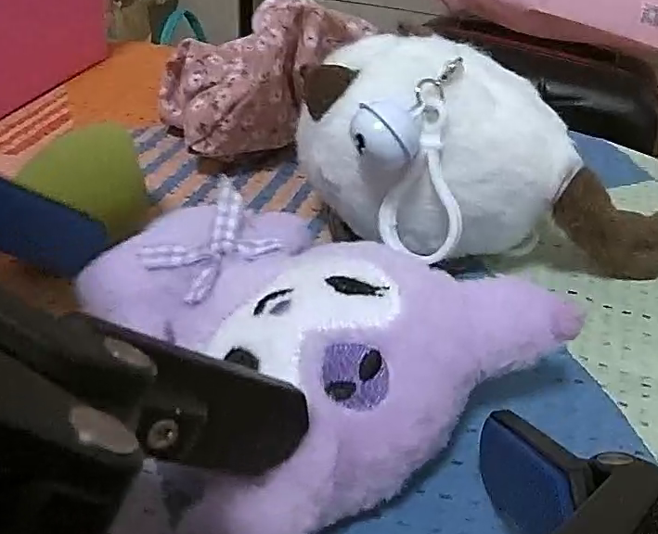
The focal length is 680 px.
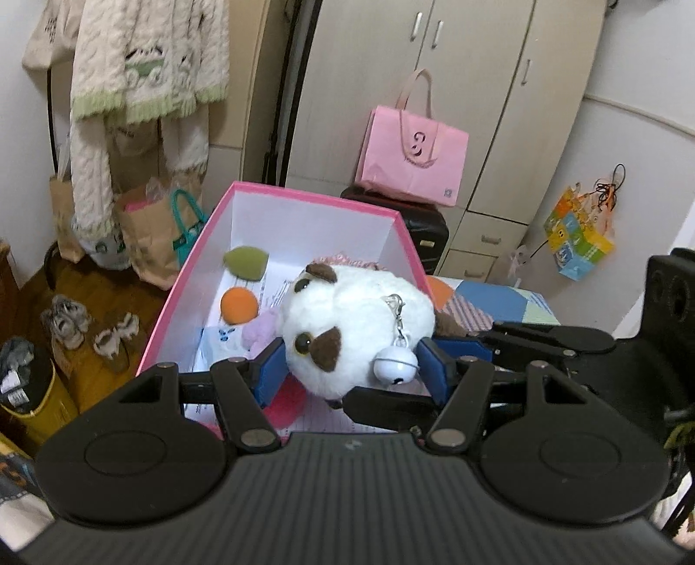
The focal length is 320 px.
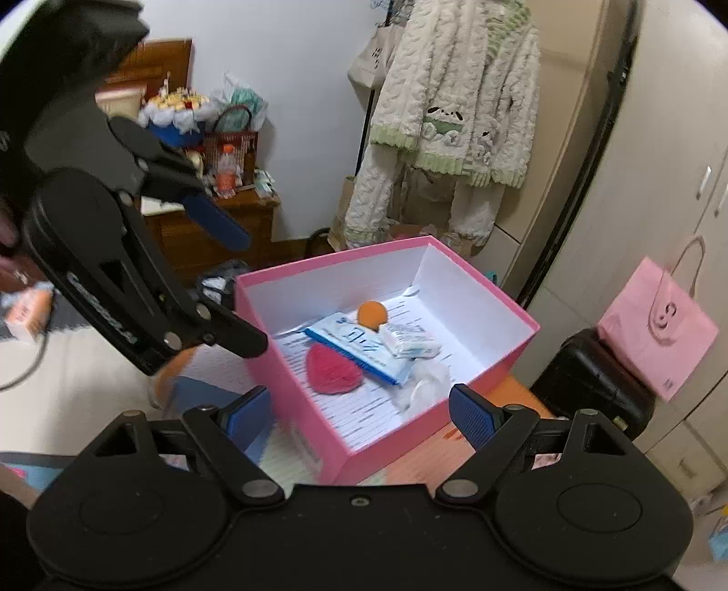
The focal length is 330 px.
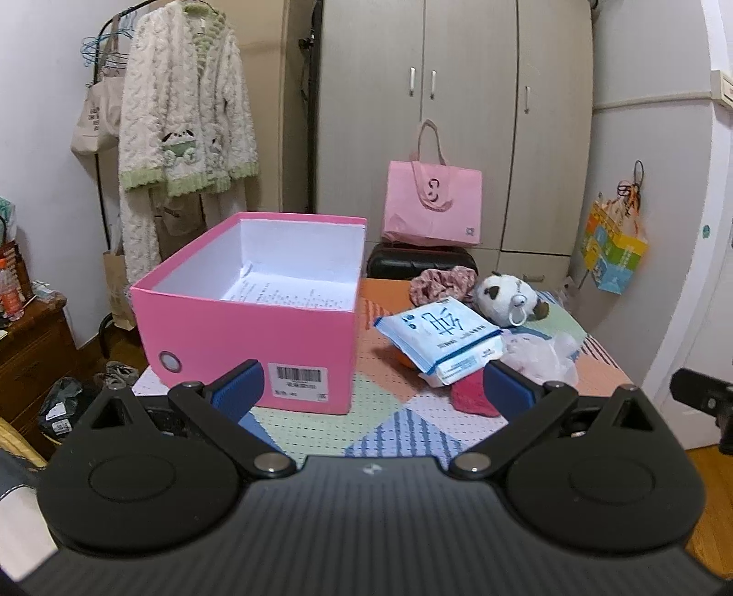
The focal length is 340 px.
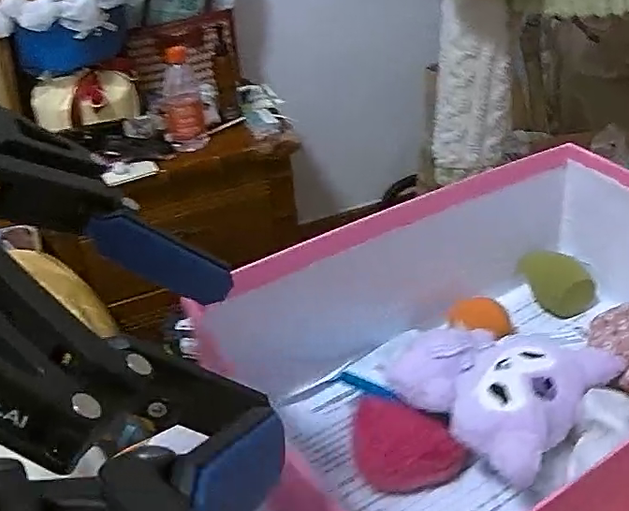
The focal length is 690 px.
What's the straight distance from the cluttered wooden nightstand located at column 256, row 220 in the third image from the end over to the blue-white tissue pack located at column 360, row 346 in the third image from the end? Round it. 84 cm
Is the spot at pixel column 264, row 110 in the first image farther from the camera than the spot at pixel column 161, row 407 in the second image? yep
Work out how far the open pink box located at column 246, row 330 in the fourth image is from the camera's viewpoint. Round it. 26 cm
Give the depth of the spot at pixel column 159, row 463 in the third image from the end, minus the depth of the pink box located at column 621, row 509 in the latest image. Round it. -22 cm
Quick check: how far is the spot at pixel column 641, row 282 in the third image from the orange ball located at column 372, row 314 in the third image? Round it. 78 cm
